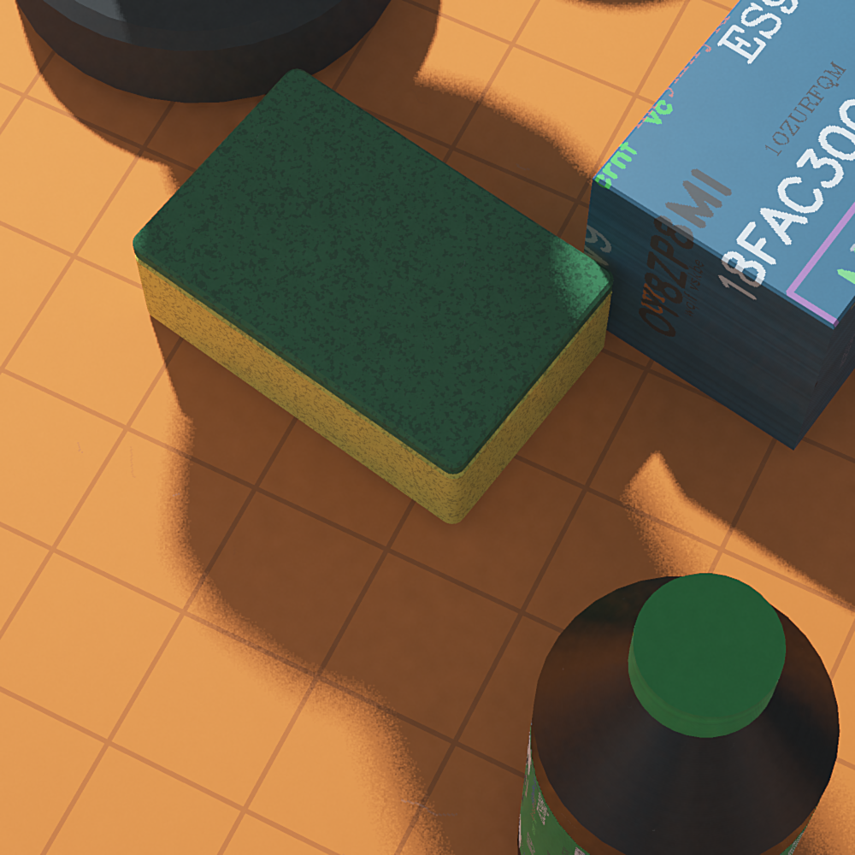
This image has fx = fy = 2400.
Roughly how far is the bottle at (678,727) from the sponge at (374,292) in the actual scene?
19.6 cm
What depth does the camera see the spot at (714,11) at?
72.0 cm
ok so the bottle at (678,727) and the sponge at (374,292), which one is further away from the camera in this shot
the sponge
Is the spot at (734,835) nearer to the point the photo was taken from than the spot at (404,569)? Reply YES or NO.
YES
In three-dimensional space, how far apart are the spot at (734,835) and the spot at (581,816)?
3.2 cm
